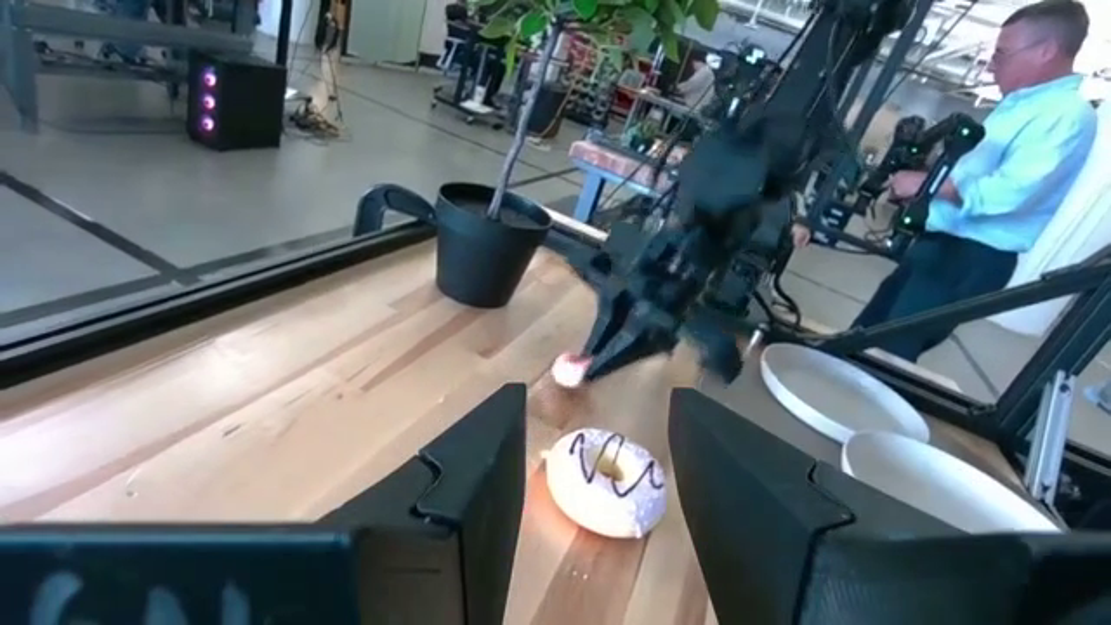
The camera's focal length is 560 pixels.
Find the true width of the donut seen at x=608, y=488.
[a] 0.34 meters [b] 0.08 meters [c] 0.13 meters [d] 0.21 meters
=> [b] 0.08 meters
